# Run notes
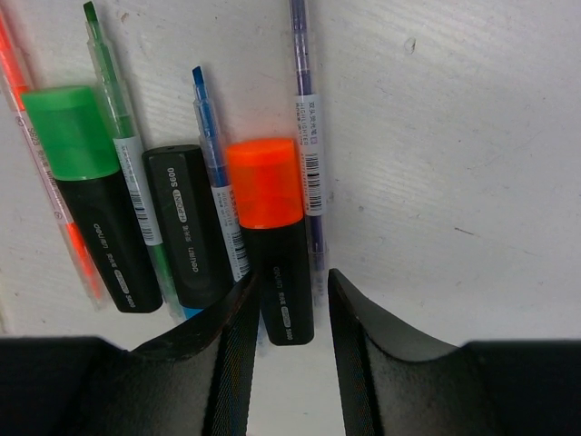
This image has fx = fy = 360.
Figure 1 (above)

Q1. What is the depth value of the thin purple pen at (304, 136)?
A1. Approx. 13.3 centimeters.

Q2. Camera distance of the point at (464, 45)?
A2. Approx. 12.4 centimeters.

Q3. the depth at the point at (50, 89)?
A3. Approx. 13.1 centimeters.

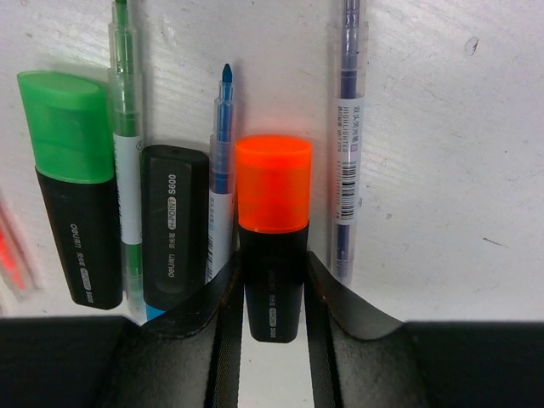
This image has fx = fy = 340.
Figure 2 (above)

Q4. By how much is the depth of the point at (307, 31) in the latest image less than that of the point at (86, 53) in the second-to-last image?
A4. 2.8 centimeters.

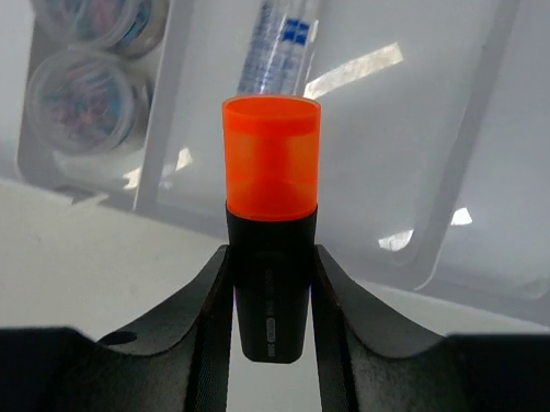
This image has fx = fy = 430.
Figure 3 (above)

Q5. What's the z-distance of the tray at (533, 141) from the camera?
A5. Approx. 25.8 centimeters.

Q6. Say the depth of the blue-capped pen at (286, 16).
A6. Approx. 24.2 centimeters.

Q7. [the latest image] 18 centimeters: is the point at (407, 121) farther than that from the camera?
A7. Yep.

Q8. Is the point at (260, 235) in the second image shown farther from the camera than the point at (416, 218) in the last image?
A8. Nope.

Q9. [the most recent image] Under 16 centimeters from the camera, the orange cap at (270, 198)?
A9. Yep.

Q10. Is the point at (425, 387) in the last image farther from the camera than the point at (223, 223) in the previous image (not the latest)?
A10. Nope.

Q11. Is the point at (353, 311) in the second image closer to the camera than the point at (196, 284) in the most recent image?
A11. Yep.

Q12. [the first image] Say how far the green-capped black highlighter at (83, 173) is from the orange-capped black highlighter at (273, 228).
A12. Approx. 7.6 centimeters.

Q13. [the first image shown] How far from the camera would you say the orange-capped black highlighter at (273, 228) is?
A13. Approx. 14.4 centimeters.

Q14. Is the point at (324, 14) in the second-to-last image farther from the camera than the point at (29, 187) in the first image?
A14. Nope.

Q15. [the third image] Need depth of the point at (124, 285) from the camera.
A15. Approx. 31.9 centimeters.

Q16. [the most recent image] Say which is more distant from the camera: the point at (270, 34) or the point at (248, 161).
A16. The point at (270, 34).

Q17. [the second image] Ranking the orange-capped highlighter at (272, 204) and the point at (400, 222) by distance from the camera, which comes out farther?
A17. The point at (400, 222).

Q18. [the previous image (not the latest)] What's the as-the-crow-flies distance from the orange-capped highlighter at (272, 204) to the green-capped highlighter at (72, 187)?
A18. Approx. 7.0 centimeters.

